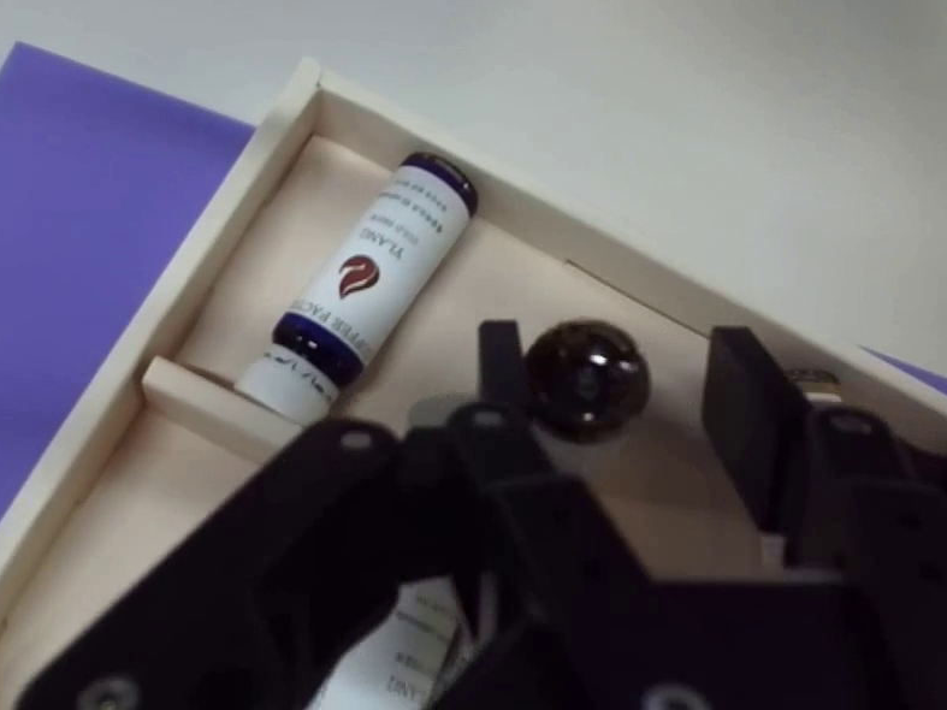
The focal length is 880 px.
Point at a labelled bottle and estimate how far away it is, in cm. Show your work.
Position in the image: (336, 326)
Edge pixels: (273, 409), (455, 167)
Apparent size = √((455 - 273)² + (409 - 167)²) = 303 px
Actual size ≈ 7.7 cm
Distance from the camera = focal length · actual size / apparent size = 880 · 7.7 / 303 = 22.4 cm
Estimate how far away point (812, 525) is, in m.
0.117
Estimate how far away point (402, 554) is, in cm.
11.9
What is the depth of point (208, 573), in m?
0.093
